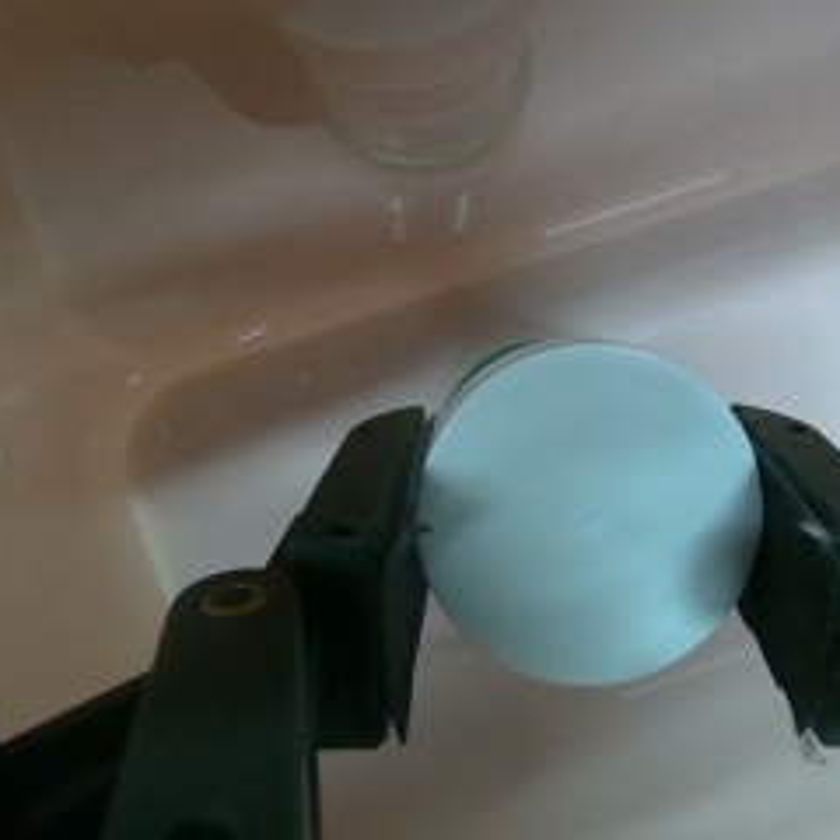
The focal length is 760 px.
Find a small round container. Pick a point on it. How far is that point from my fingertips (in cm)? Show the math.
Where the fingertips would meet: pixel (569, 470), depth ≈ 11.4 cm
Small round container: pixel (589, 516), depth ≈ 8.7 cm
Ahead = object depth - fingertip depth = 8.7 - 11.4 = -2.7 cm
Right of the fingertips ≈ 0.0 cm
Down from the fingertips ≈ 0.4 cm
Straight-line distance = √(ahead² + right² + down²) = √((-2.7)² + 0.0² + 0.4²) = 2.7 cm
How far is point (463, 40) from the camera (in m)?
0.138
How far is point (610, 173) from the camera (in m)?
0.144
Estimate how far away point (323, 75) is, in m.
0.136
